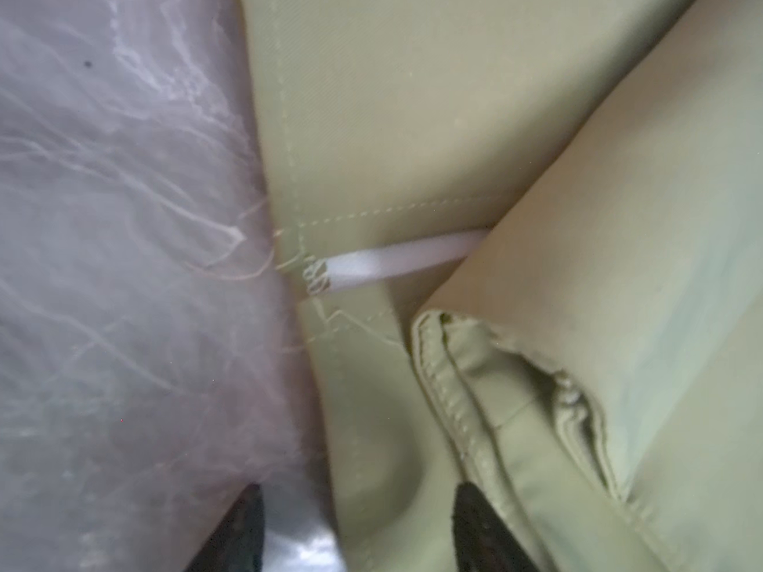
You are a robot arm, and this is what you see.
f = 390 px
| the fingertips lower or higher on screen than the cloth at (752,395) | lower |
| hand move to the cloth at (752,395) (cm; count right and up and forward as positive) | [+12.1, +0.4, +3.1] |
